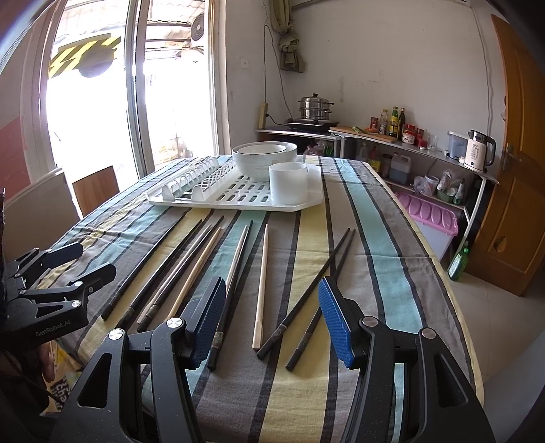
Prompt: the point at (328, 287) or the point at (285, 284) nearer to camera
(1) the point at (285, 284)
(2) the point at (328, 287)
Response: (2) the point at (328, 287)

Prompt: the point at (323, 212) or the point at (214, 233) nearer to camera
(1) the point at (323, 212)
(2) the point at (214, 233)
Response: (2) the point at (214, 233)

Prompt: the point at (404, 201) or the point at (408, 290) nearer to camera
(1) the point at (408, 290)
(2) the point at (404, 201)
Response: (1) the point at (408, 290)

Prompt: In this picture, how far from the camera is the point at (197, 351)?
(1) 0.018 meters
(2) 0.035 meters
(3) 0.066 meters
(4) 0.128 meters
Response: (3) 0.066 meters

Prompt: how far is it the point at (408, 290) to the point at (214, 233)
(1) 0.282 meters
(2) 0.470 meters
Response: (1) 0.282 meters

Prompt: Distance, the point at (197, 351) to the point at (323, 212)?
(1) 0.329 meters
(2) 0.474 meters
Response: (1) 0.329 meters

